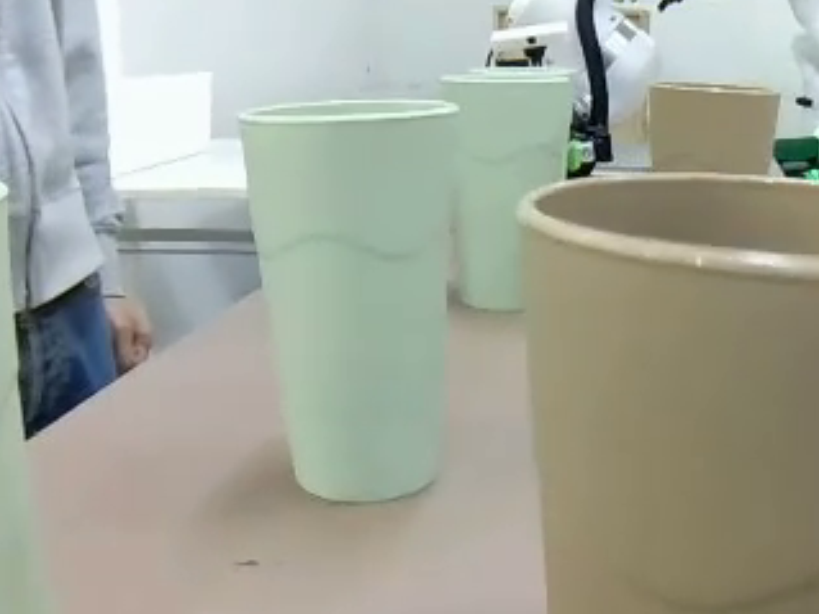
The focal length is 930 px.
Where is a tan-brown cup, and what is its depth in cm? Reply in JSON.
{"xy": [774, 360], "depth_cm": 11.6}
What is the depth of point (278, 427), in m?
0.458
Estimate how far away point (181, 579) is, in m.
0.327
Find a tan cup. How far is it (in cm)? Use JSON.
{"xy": [707, 124], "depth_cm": 55.6}
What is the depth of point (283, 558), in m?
0.344
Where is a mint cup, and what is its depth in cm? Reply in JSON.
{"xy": [347, 175], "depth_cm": 32.7}
